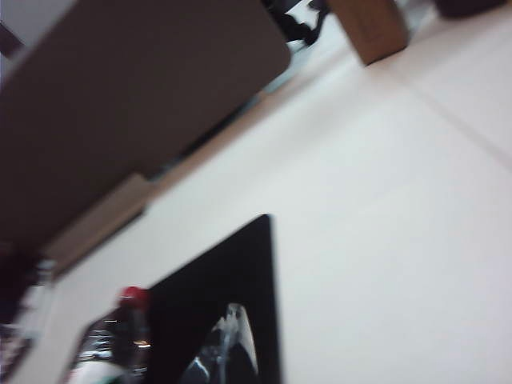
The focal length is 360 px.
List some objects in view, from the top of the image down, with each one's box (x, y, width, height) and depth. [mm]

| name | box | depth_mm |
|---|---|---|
| brown cardboard box | [328, 0, 81, 65] | 497 |
| dark gray panel | [0, 0, 290, 249] | 721 |
| black cylindrical object | [0, 22, 23, 36] | 1928 |
| black mat | [146, 215, 135, 169] | 397 |
| clear plastic object | [0, 260, 54, 123] | 650 |
| plastic bottle with red cap | [64, 286, 86, 98] | 350 |

